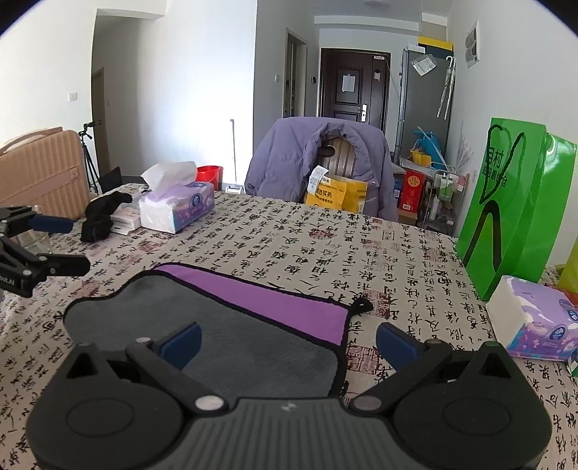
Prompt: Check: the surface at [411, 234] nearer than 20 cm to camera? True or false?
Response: false

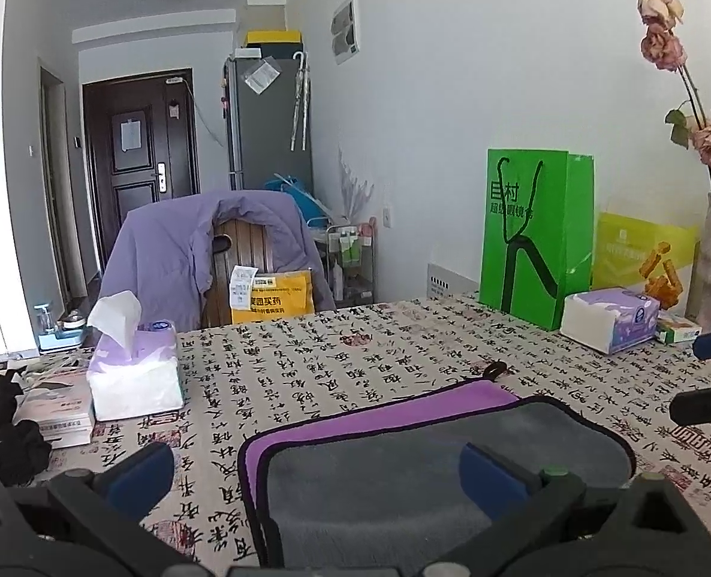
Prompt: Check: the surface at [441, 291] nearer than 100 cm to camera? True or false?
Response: false

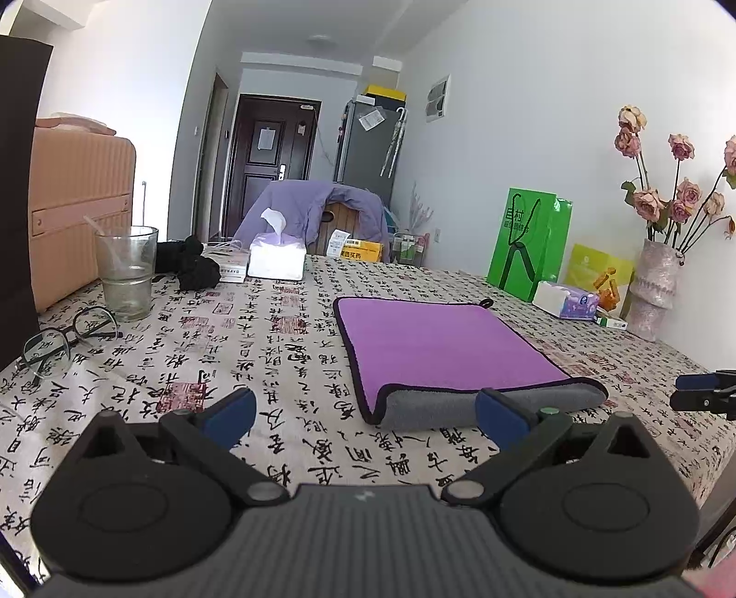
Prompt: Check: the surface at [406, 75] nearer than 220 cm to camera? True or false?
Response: false

